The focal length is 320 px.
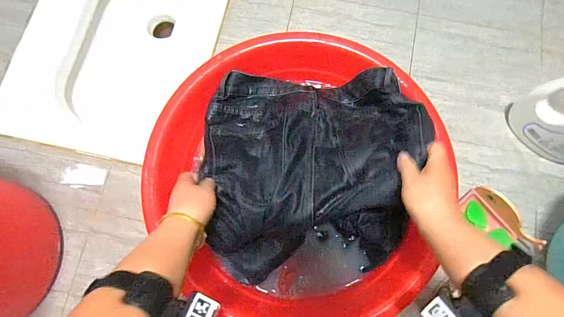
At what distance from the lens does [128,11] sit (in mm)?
848

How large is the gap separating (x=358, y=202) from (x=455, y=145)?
0.345 meters

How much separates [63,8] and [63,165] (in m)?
0.364

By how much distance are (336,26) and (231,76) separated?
341 mm

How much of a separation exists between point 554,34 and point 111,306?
969mm

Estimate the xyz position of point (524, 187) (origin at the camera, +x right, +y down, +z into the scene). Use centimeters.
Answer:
(49.9, 6.0, 63.9)

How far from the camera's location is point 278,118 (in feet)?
1.737

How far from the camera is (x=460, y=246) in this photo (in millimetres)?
314

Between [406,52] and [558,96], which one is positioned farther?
[406,52]

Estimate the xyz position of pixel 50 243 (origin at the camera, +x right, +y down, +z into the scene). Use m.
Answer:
(-0.466, 0.171, 0.676)

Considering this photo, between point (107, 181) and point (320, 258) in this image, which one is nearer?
point (320, 258)

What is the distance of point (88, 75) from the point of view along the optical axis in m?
0.806

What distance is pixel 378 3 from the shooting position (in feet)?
2.474

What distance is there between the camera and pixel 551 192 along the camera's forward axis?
63.5cm

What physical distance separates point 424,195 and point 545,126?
1.430 ft

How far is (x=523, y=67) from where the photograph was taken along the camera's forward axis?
0.695m

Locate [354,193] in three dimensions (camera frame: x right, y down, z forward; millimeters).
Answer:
(105, 50, 457)

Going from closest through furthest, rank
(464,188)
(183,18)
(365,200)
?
(365,200) → (464,188) → (183,18)

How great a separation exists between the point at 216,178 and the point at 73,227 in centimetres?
37.0

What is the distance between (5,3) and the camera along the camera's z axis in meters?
0.796

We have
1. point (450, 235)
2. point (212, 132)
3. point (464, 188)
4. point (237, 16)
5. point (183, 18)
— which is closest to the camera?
point (450, 235)

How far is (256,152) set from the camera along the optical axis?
1.724 ft
